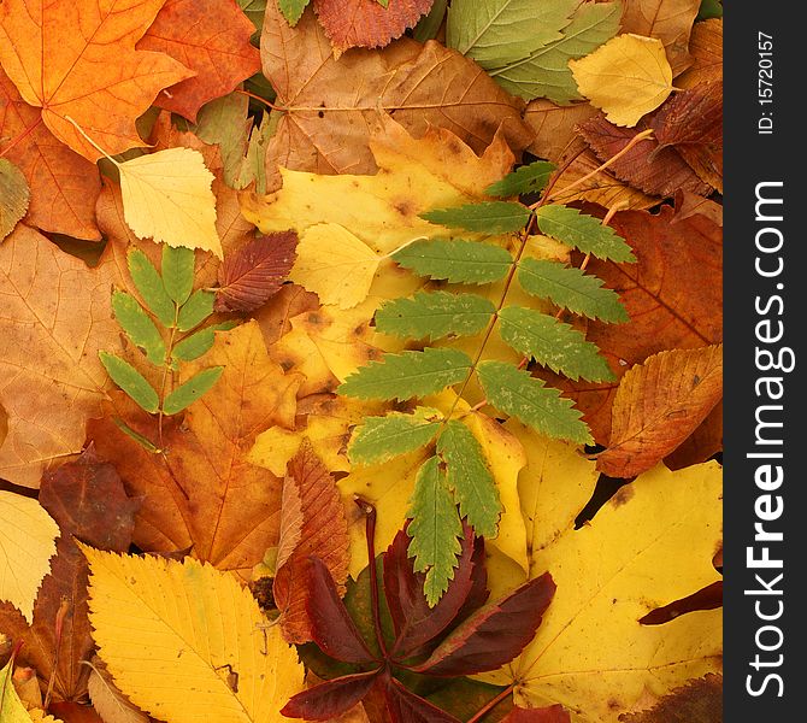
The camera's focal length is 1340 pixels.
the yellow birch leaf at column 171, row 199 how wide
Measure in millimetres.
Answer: Around 34 millimetres across.
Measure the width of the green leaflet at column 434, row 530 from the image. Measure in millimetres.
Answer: Something like 18 millimetres.
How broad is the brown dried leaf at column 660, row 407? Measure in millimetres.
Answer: I'd estimate 30 millimetres.
